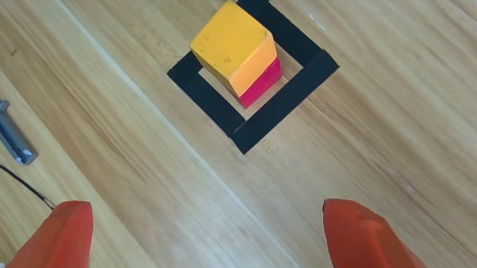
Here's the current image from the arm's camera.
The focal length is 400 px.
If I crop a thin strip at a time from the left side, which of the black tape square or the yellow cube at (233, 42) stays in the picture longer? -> the black tape square
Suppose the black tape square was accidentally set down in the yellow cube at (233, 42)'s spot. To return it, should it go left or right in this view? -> right
